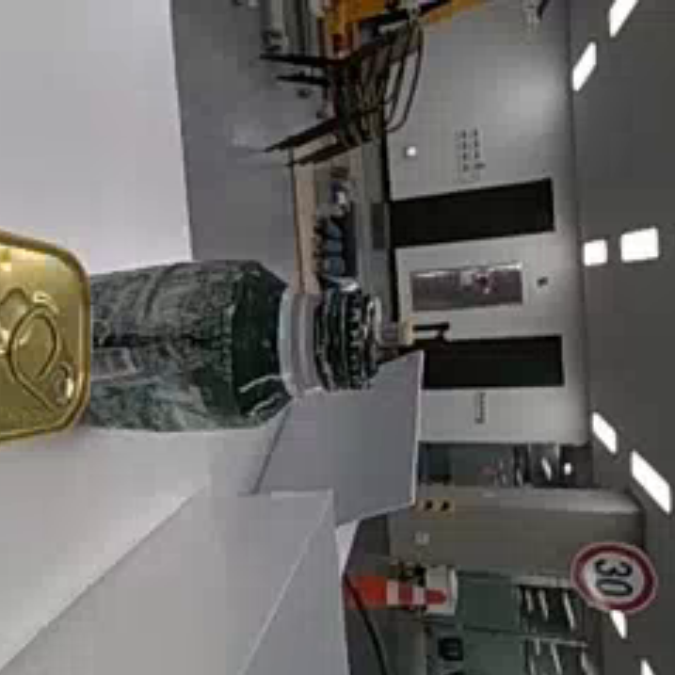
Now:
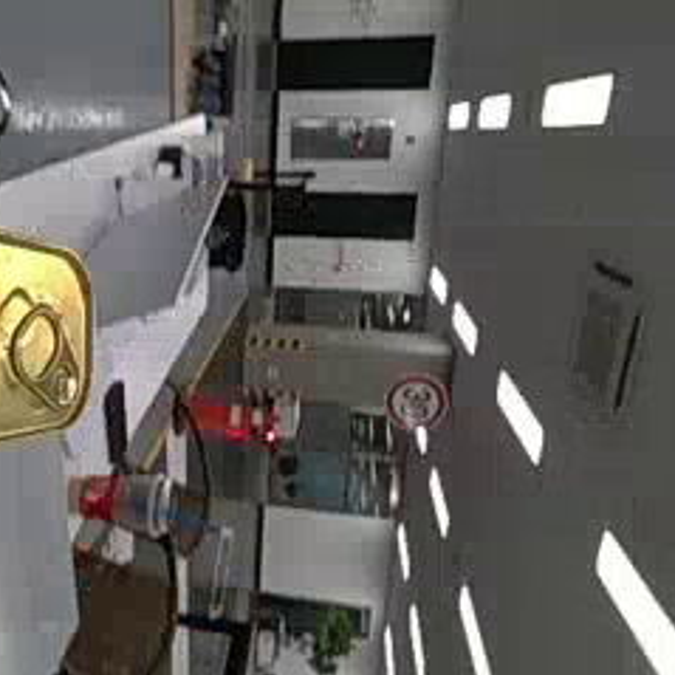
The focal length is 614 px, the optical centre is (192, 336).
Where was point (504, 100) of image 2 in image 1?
[649, 232]
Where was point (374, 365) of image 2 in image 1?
[541, 528]
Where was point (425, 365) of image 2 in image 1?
[612, 530]
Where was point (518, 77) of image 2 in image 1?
[658, 211]
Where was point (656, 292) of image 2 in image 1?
out of view
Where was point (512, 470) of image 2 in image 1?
out of view
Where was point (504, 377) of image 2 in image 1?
out of view
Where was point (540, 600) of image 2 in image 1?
out of view
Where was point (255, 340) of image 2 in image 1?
hidden
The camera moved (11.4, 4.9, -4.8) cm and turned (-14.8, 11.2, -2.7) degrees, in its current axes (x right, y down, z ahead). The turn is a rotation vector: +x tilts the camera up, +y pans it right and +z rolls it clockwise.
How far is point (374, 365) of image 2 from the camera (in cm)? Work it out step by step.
In image 1: (541, 528)
Lens distortion: small
Without the rotation = (541, 528) rotated by (14.8, -11.2, 2.7) degrees = (380, 366)
Shift in x = 380 - 374 = 6 px, too small to triangulate
Estimated depth ≈ 819.0 cm
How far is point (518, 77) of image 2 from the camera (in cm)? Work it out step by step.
In image 1: (658, 211)
Lens distortion: small
Without the rotation = (658, 211) rotated by (14.8, -11.2, 2.7) degrees = (527, 79)
Shift in x = 527 - 518 = 9 px, too small to triangulate
Estimated depth ≈ 591.5 cm
